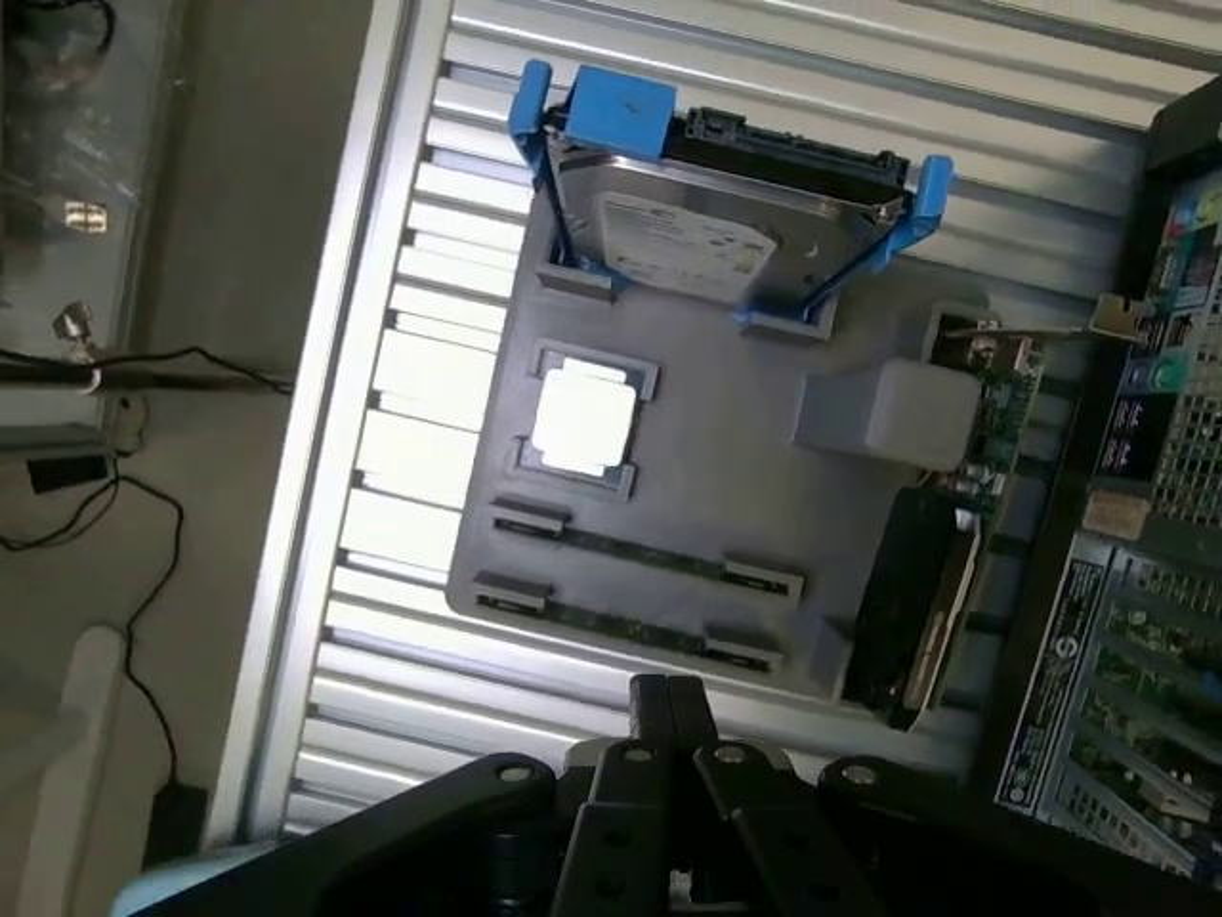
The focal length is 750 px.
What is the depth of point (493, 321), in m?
0.360
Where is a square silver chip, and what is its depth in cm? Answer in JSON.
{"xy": [581, 419], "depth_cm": 34.0}
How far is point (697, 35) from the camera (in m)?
0.353
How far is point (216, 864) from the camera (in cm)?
34.3
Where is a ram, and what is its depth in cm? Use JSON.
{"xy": [646, 556], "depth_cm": 35.6}
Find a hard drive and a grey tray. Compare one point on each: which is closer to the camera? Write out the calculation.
Hard drive: at (716, 220), depth ≈ 22.9 cm
Grey tray: at (745, 486), depth ≈ 35.3 cm
Comparison: 22.9 < 35.3
Answer: hard drive
